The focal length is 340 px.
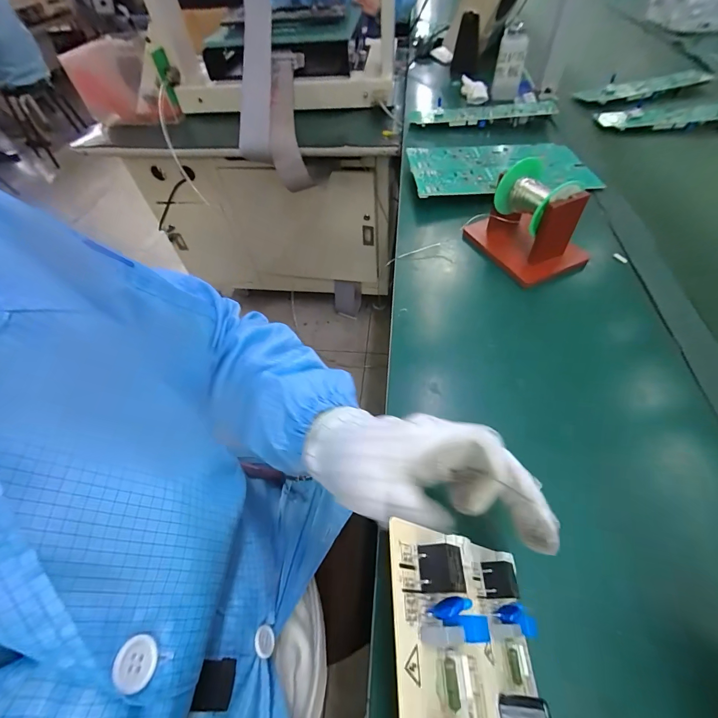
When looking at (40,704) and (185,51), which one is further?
(185,51)

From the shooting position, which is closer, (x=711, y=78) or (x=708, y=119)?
(x=708, y=119)

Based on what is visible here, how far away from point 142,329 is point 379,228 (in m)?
0.972

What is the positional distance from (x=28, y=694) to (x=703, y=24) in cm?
182.6

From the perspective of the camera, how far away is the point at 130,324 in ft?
0.678

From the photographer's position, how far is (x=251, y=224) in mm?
1184

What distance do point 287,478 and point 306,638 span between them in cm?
16.6

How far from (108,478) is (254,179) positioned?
1085mm

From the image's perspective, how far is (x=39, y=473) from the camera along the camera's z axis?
0.146 meters

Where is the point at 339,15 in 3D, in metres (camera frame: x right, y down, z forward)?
(-0.052, -0.904, 0.893)

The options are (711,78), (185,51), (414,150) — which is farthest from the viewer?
(185,51)

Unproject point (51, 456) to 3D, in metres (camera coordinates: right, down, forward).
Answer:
(-0.136, 0.043, 0.150)

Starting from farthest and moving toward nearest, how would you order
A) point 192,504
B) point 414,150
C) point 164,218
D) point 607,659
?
point 164,218 → point 414,150 → point 607,659 → point 192,504

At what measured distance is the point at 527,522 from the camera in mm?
178

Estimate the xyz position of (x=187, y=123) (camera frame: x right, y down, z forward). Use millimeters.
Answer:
(-510, -700, 1008)

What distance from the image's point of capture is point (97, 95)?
0.967 meters

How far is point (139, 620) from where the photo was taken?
0.517ft

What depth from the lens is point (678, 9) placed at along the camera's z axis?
1.025m

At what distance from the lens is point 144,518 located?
16.9 centimetres

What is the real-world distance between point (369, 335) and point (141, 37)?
119.2 cm

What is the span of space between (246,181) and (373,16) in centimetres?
81.8

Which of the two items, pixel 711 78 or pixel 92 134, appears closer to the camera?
pixel 711 78

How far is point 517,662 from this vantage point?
0.634ft
